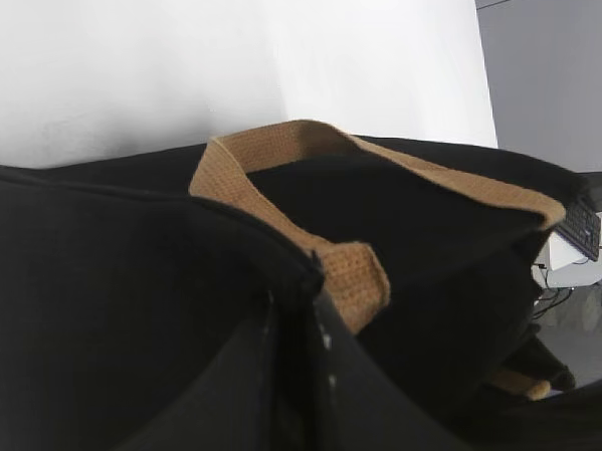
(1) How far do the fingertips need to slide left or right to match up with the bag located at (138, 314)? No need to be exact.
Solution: Probably 4 centimetres left.
